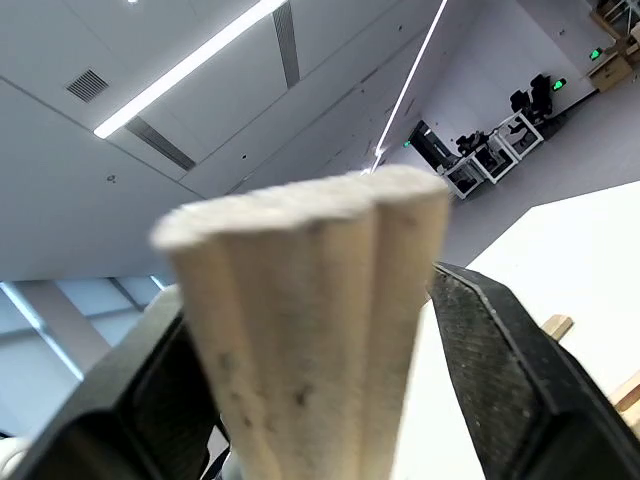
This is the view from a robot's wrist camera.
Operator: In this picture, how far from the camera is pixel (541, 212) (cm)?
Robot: 69.2 centimetres
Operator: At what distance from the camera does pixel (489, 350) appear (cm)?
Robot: 6.2 centimetres
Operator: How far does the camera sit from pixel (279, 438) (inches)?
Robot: 2.8 inches
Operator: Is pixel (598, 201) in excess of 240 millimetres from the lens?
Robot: yes
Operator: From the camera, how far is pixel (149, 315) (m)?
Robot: 0.063 metres
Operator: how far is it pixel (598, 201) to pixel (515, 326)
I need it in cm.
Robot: 65.9 centimetres
